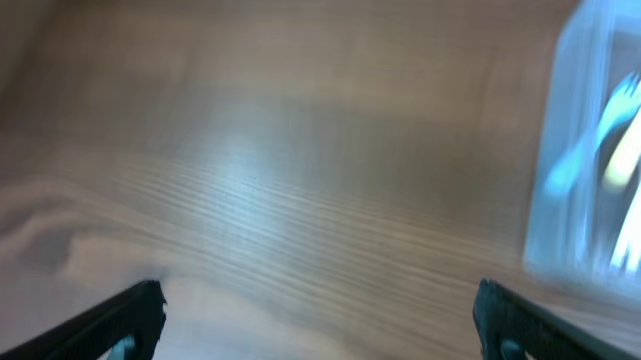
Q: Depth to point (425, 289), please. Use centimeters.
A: Roughly 30.9cm.
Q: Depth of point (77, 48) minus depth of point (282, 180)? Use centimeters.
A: Roughly 10.5cm.
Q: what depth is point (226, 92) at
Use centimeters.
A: Roughly 40.9cm.
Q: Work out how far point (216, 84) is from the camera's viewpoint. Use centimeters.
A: Roughly 41.5cm.
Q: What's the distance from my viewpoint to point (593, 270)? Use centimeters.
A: Roughly 29.6cm.
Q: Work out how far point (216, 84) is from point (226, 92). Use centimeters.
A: Roughly 2.0cm.
